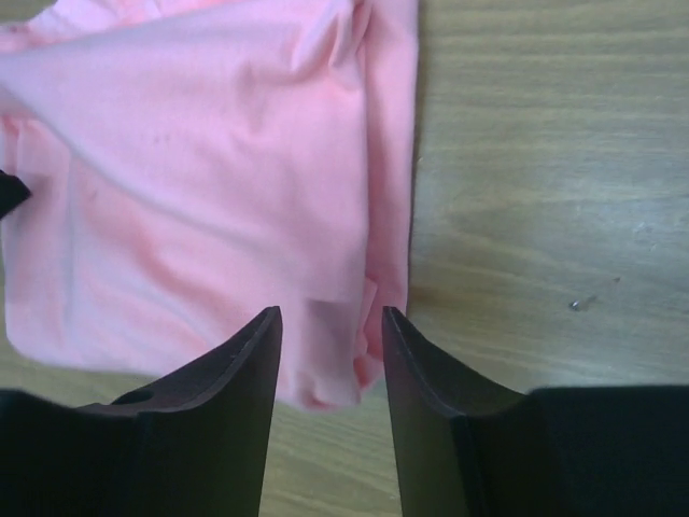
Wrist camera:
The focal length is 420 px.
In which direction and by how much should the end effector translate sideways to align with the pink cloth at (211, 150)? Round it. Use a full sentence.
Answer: The side-to-side move that centers the gripper on the pink cloth at (211, 150) is 5 cm left.
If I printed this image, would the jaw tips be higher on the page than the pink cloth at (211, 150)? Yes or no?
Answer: No.
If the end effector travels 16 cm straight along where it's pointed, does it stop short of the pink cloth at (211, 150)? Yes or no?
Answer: no
